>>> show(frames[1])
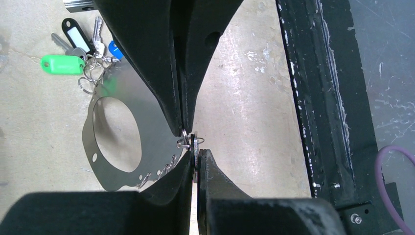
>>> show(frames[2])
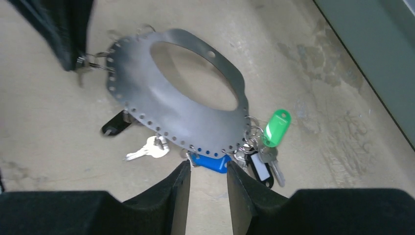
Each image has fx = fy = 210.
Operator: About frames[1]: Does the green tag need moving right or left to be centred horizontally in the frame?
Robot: right
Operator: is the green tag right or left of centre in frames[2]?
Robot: right
